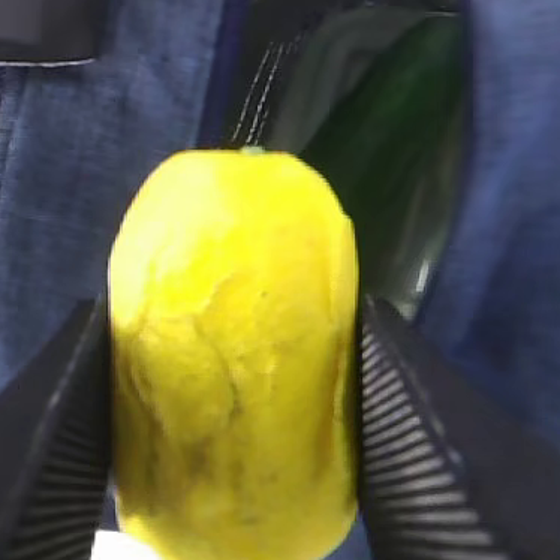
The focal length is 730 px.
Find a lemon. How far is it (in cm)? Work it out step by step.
Location: (234, 358)
Edge pixels: (113, 364), (352, 364)
Apparent size = 352 - 113 = 239 px
Actual size ~ 3.4 cm
Distance = focal length * actual size / apparent size = 730 * 3.4 / 239 = 10.4 cm
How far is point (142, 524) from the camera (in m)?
0.105
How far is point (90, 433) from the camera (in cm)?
9.7
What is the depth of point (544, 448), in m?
0.077
